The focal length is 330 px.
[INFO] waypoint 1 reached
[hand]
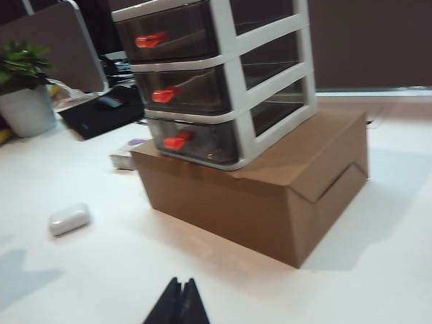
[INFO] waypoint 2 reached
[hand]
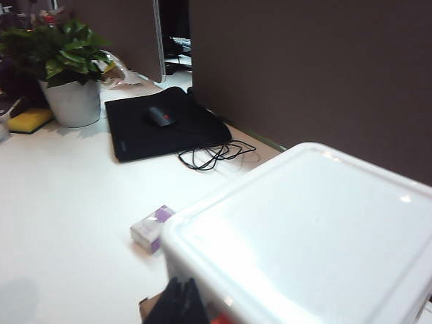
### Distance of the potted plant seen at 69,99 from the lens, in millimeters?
872mm

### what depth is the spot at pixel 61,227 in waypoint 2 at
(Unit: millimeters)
578mm

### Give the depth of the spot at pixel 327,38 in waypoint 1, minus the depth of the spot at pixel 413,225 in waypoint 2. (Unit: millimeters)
446mm

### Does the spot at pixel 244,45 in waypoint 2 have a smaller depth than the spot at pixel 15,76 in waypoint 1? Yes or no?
Yes

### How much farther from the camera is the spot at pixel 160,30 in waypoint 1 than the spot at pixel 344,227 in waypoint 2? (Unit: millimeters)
92mm

